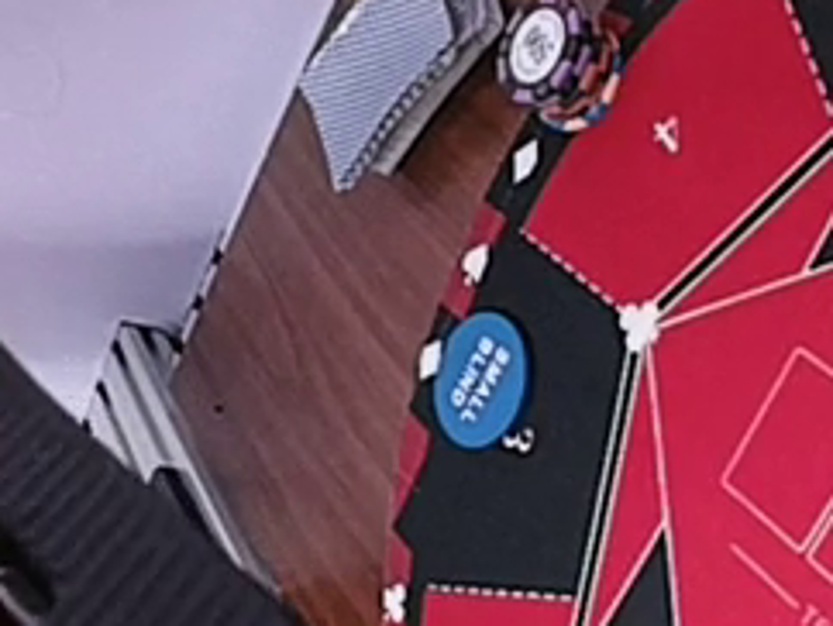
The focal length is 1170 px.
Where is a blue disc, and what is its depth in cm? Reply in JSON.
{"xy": [480, 390], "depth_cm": 41.4}
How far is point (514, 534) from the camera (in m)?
0.39
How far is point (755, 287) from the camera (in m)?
0.33
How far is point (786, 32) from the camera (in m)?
0.34
